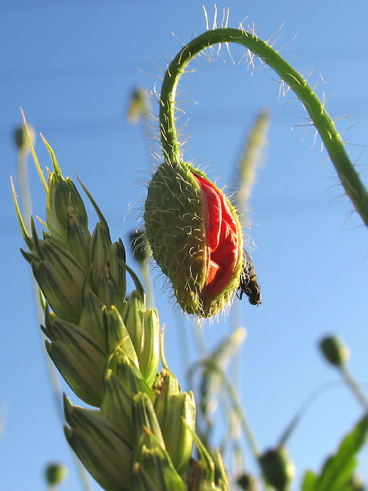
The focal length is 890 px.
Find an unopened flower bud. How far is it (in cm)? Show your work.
Position in the image: (194, 237)
Endpoints: (167, 164), (216, 312)
Apparent span = sqrt((216 - 167)**2 + (312 - 164)**2) = 156 px
Actual span ~ 2.0 cm
Depth = focal length * actual span / apparent span = 890 * 2.0 / 156 = 11.4 cm
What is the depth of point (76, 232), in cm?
10.9
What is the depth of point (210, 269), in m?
0.115
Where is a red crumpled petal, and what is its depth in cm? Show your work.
Position in the image: (218, 239)
Endpoints: (209, 181), (221, 291)
Apparent span = sqrt((221 - 209)**2 + (291 - 181)**2) = 111 px
Actual span ~ 1.4 cm
Depth = focal length * actual span / apparent span = 890 * 1.4 / 111 = 11.2 cm
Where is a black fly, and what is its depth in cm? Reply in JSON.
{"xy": [249, 282], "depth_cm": 12.0}
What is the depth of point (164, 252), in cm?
11.5
